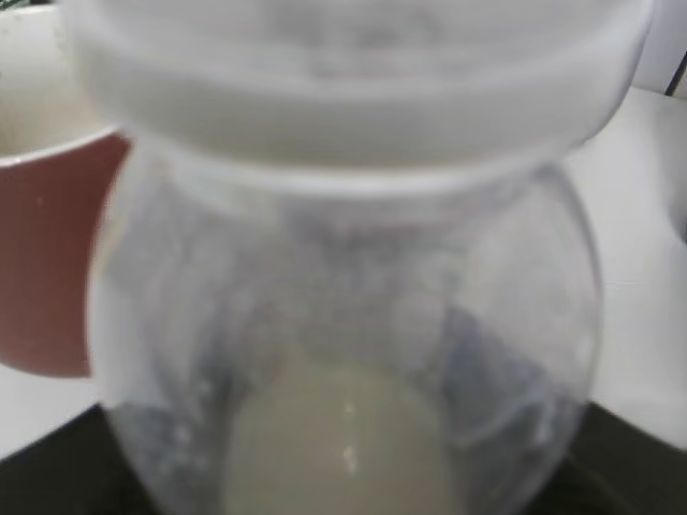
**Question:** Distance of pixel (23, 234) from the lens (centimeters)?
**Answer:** 11.6 cm

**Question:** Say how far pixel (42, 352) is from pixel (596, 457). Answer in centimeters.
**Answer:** 13.5 cm

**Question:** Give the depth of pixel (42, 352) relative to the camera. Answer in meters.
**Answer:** 0.141 m

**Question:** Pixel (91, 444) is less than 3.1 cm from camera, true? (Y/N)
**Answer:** N

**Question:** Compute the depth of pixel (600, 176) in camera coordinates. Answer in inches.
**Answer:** 9.3 in

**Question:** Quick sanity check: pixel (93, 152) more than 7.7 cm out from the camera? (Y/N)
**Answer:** Y

